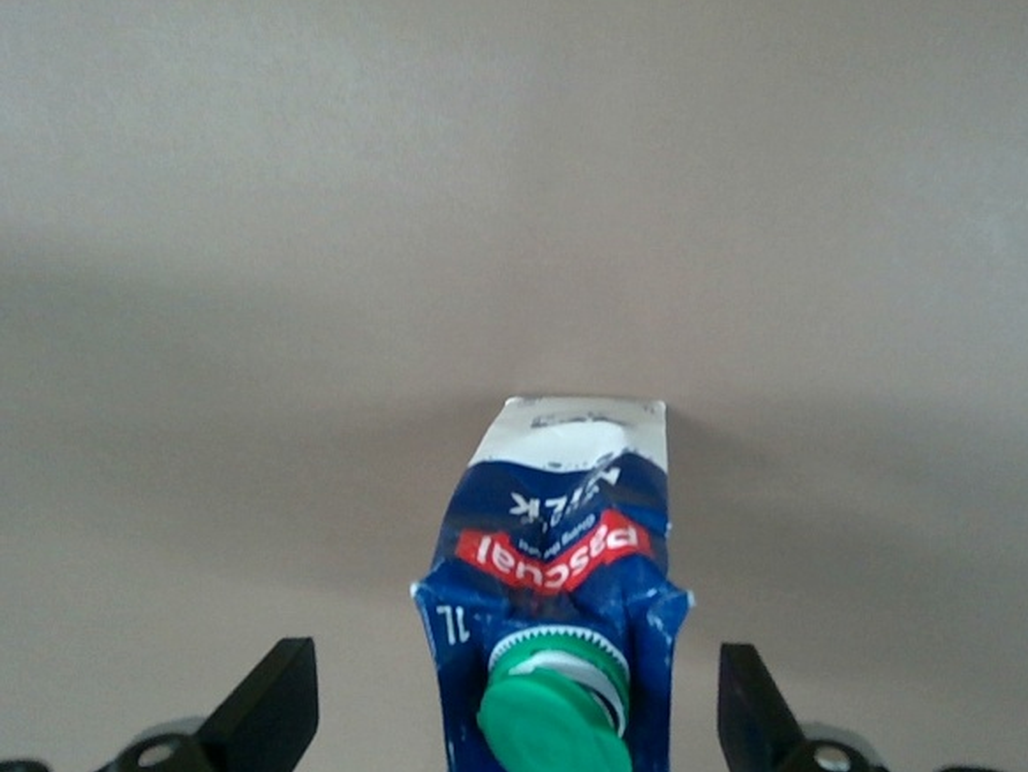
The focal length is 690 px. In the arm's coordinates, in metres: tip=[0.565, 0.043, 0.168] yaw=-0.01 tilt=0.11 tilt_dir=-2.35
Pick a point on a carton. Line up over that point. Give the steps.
Carton: pixel (557, 534)
Spot straight below the gripper: (524, 659)
Error right in the image ≈ 0.007 m
Error up in the image ≈ 0.024 m
Image right, in the arm's axes = (cos(yaw), sin(yaw)) = (cos(-0.01), sin(-0.01)) = (1.000, -0.010)
Image up, in the arm's axes = (-sin(yaw), cos(yaw)) = (0.010, 1.000)
Move = error right * image right + error up * image up = 0.007 * (1.000, -0.010) + 0.024 * (0.010, 1.000) = (0.007, 0.024) m
Target = tip + move = (0.565, 0.043) + (0.007, 0.024) = (0.572, 0.067) m
Length of the move = sqrt(0.007^2 + 0.024^2) = 0.025 m
Lined up to begin with (within 0.02 m)? 0.025 >= 0.02, so no
